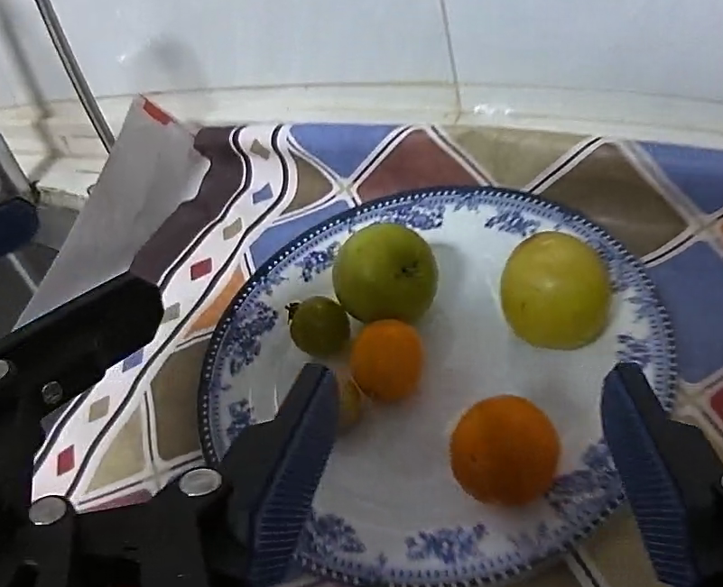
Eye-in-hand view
1. Which has the larger distance to the camera, the spot at x=375, y=139 or the spot at x=444, y=518?
The spot at x=375, y=139
2. I want to know how far the spot at x=319, y=554 is from the camera. (in mm)
Approximately 195 millimetres
3. How far off is the spot at x=81, y=11 from whoever took this picture? (in mm)
Approximately 402 millimetres
4. how about the spot at x=208, y=548, is it farther than 140 millimetres from the camera
True or false?
False
